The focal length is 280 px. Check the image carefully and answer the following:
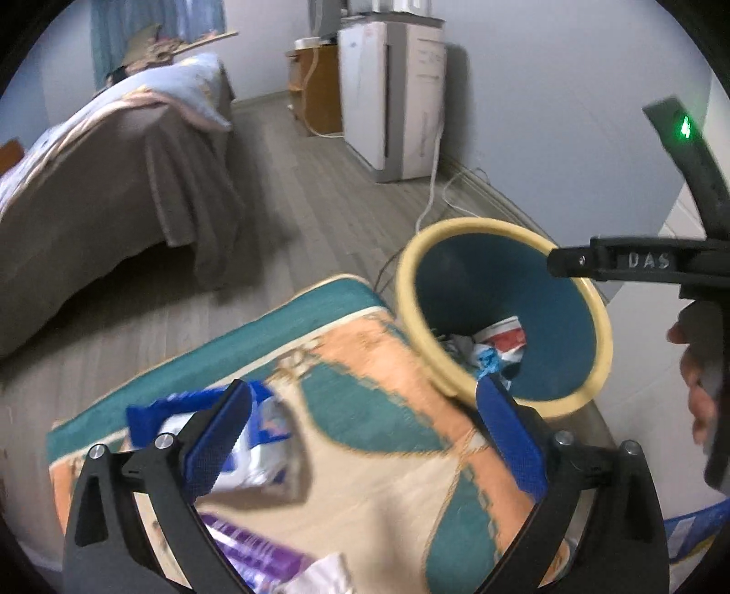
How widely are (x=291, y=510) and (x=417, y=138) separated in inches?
38.94

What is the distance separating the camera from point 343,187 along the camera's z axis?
905mm

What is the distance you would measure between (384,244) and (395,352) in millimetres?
498

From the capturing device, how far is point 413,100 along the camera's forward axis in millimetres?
703

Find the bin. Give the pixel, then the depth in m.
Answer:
(411,320), 0.234 m

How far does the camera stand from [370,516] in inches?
6.63

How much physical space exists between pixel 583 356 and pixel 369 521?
0.29 meters

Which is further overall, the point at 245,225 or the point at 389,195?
the point at 389,195

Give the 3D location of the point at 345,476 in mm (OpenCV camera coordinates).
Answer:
(-16, 136, 189)

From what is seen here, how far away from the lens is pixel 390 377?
238 millimetres

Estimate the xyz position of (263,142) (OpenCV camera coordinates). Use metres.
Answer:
(-0.558, -0.866, 1.273)

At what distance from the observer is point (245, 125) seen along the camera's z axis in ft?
5.18

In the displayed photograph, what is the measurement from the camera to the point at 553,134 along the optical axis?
1.566 ft

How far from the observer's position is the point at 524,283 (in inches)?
14.29

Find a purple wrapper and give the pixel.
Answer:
(256,553)

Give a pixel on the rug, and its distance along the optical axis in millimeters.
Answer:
[365, 402], 225 millimeters

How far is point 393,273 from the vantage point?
650 millimetres

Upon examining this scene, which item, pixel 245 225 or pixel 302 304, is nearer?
pixel 302 304

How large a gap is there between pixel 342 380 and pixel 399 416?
5.9cm

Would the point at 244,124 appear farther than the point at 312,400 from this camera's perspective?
Yes
